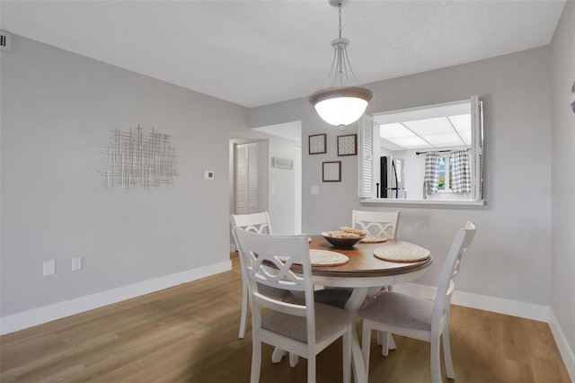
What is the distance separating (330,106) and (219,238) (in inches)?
109

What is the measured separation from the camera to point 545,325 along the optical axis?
251cm

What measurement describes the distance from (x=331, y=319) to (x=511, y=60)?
9.27ft

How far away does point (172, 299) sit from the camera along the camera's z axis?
122 inches

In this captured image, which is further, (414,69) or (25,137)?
(414,69)

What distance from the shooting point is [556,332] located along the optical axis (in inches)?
87.8

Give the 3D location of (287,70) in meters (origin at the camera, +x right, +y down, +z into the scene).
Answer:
(0.00, -1.26, 3.16)

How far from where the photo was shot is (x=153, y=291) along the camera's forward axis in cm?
336

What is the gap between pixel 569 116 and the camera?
1.91 m

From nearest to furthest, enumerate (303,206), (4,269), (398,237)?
1. (4,269)
2. (398,237)
3. (303,206)

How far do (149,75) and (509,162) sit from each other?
372 centimetres

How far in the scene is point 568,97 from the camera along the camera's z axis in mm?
1940

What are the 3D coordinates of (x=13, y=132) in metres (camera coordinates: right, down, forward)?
(-2.19, -0.47, 2.42)

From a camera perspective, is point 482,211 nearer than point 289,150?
Yes

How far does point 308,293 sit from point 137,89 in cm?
300

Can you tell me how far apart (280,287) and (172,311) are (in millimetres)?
1806

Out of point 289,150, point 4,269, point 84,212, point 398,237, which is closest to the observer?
point 4,269

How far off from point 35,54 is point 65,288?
6.64 feet

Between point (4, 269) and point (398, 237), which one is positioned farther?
point (398, 237)

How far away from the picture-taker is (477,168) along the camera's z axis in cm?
273

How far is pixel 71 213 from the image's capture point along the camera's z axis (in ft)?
9.02

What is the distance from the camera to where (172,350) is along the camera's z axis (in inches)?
83.4

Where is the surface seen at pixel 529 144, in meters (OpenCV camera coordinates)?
(2.11, -0.41, 2.65)
